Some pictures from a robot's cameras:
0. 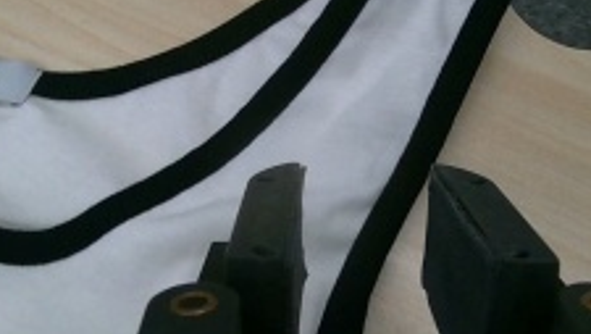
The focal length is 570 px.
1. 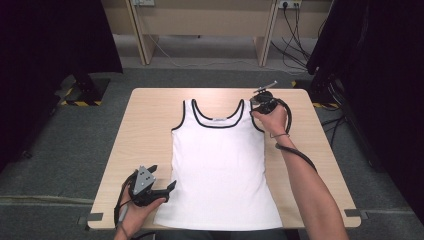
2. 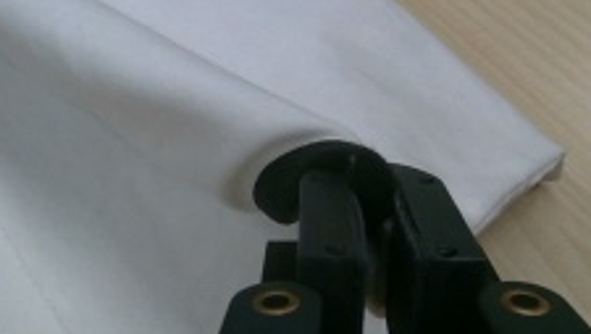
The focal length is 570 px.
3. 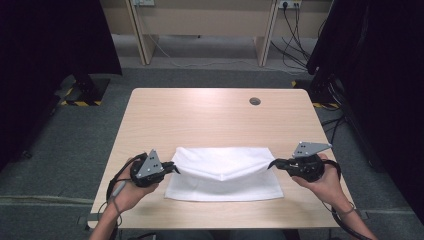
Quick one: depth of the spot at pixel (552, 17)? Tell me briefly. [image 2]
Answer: I'd say 0.260 m.
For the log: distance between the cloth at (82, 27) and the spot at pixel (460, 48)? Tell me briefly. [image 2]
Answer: About 0.157 m.
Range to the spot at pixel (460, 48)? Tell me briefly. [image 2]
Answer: 0.247 m from the camera.
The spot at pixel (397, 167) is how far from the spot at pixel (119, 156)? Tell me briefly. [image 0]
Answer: Roughly 0.079 m in a straight line.
